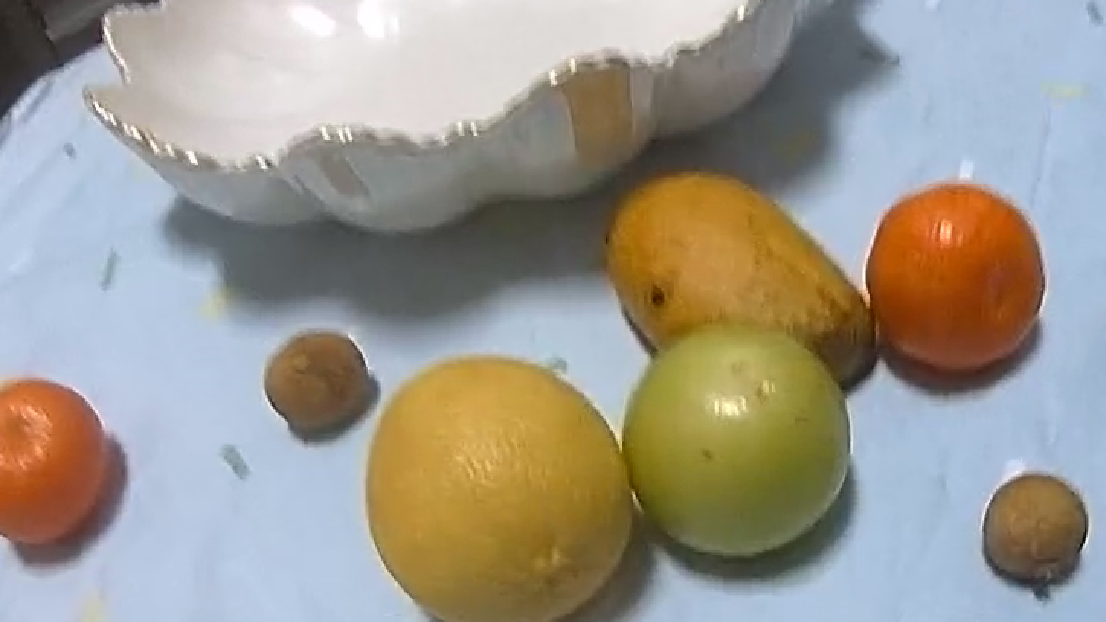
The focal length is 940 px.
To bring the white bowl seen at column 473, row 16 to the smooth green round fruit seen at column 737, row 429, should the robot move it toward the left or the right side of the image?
right
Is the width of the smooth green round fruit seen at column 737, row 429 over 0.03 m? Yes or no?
yes
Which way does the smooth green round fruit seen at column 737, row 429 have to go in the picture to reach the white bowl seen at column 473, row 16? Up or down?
up
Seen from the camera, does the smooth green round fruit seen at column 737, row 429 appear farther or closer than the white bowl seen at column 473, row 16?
closer
